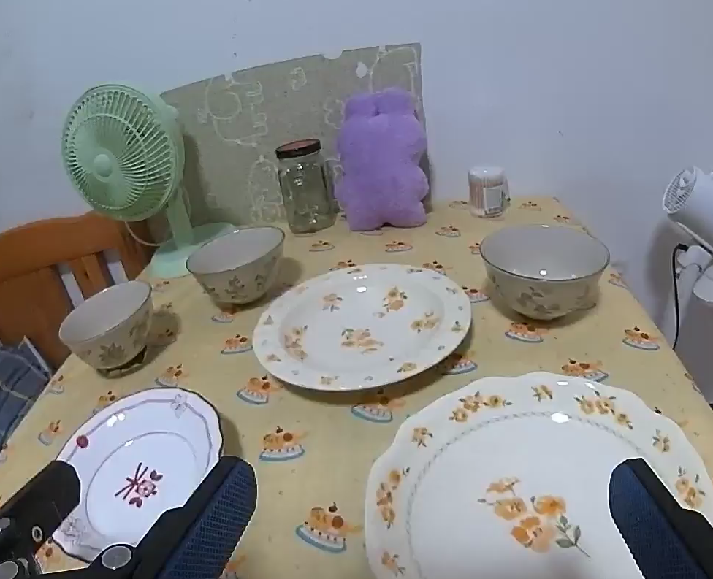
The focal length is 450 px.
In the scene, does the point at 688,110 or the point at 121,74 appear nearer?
the point at 688,110

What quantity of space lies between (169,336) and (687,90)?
912 millimetres

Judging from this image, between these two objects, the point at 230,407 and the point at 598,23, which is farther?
the point at 598,23

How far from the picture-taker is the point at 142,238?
826 mm

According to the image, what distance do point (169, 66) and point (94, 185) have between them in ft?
0.877

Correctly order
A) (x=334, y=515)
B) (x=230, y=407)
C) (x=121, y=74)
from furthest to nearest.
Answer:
(x=121, y=74) → (x=230, y=407) → (x=334, y=515)

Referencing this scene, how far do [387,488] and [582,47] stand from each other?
71.7cm

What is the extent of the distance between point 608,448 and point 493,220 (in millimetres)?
452

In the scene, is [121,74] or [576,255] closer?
[576,255]

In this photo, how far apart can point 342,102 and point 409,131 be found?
13.9 cm

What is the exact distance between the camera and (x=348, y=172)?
0.672m

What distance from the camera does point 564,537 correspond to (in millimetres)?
216

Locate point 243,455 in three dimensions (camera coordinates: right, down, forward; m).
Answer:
(-0.093, 0.128, 0.333)

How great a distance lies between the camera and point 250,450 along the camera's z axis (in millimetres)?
336

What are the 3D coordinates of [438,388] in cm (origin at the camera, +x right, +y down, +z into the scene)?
(6.7, 8.2, 36.0)

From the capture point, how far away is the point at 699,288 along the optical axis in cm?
59.8

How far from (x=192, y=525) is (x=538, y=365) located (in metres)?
0.343

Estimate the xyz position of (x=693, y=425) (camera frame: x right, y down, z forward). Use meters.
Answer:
(0.256, 0.100, 0.262)

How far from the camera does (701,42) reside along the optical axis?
53.7 cm

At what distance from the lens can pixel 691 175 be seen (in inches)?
21.11

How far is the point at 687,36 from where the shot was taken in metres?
0.540

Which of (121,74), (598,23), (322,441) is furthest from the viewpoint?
(121,74)

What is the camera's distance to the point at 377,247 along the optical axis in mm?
624
